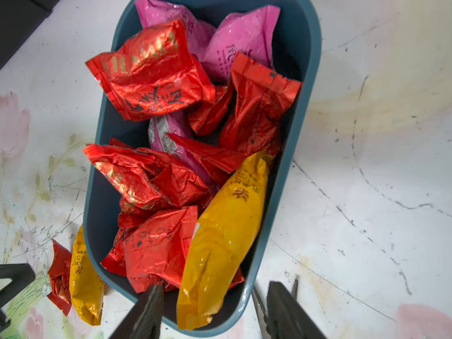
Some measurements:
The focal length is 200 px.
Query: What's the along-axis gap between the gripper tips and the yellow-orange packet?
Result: About 2.6cm
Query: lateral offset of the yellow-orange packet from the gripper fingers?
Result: 0.4cm right
